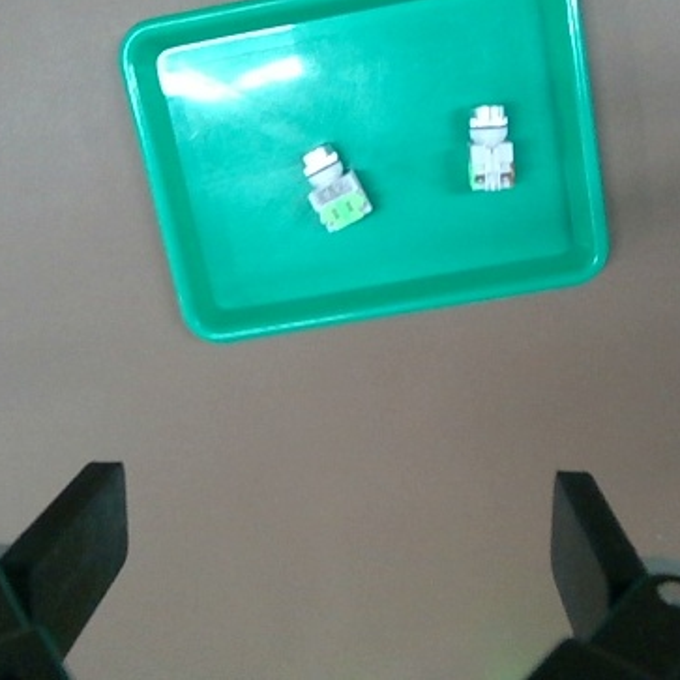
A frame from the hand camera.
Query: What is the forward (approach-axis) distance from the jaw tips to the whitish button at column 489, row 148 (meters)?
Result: 0.374 m.
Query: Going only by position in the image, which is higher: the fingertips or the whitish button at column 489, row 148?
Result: The whitish button at column 489, row 148.
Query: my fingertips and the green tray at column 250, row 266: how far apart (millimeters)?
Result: 440 mm.
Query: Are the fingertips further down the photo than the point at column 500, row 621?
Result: No.
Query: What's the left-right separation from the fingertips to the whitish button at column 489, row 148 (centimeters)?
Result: 8.5 cm right.
